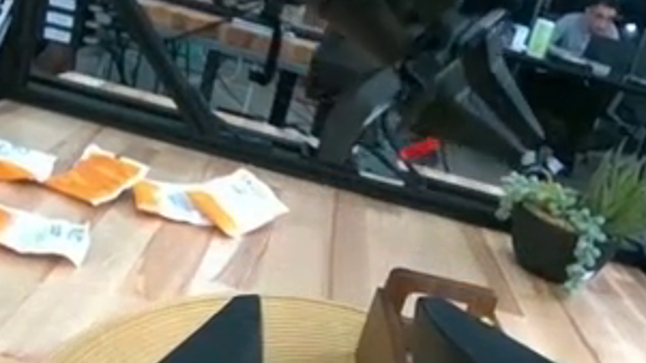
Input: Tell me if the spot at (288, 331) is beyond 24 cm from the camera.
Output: Yes.
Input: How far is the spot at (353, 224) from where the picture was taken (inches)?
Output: 27 in.
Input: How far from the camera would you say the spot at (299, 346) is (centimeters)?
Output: 44 cm.
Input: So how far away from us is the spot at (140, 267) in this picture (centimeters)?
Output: 48 cm.
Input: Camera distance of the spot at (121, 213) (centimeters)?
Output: 55 cm.
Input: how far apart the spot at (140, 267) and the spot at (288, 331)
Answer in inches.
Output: 4 in.
